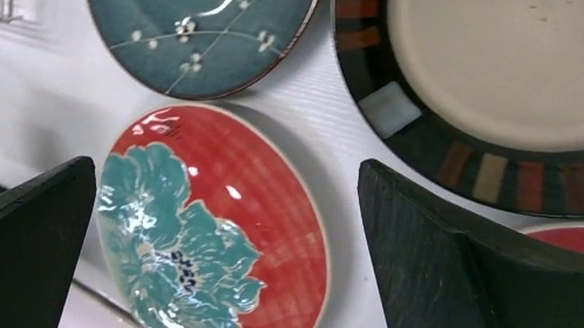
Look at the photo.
Tell me which way the teal flower should move sideways to be centred in the frame.

Right.

In the direction the gripper is pointing, would moving 30 mm take the fingertips beyond the teal flower? Write 1 for yes and 0 for no.

0

